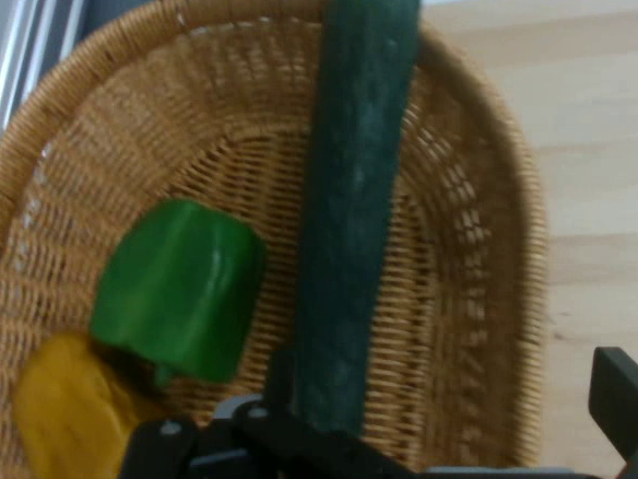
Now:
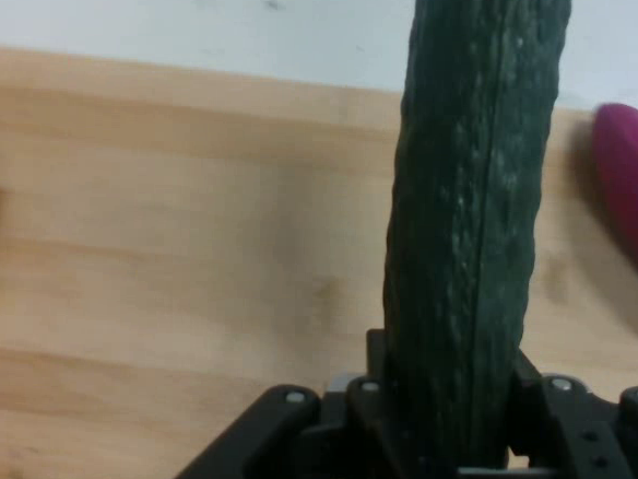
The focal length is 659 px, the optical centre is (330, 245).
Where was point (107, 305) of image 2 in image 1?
[586, 193]
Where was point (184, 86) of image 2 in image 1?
[591, 7]
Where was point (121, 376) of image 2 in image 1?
[619, 245]
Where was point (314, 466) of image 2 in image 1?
moved
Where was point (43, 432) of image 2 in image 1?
[567, 299]
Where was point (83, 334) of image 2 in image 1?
[573, 218]
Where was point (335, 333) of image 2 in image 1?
out of view
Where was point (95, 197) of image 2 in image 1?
[545, 111]
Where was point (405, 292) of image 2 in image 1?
moved
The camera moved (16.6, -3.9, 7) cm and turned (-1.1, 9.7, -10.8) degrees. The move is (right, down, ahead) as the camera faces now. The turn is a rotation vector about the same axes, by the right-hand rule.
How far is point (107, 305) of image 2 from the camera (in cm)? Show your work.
Match in image 1: (586, 193)
Lens distortion: small
Without the rotation = (586, 193) rotated by (1.1, -9.7, 10.8) degrees = (471, 220)
Parallax in x = 471 - 107 = 364 px
Pixels from centre = 471 - 330 = 141 px
Depth = (focal length · move right - pixels from centre · move ahead) / parallax = (659 · 16.6 - 141 · 7) / 364 = (10939.4 - 987) / 364 = 9952.4 / 364 = 27.3 cm
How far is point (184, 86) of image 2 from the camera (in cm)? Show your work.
Match in image 1: (591, 7)
Lens distortion: small
Without the rotation = (591, 7) rotated by (1.1, -9.7, 10.8) degrees = (509, 47)
Parallax in x = 509 - 184 = 325 px
Pixels from centre = 509 - 330 = 179 px
Depth = (focal length · move right - pixels from centre · move ahead) / parallax = (659 · 16.6 - 179 · 7) / 325 = (10939.4 - 1253) / 325 = 9686.4 / 325 = 29.8 cm
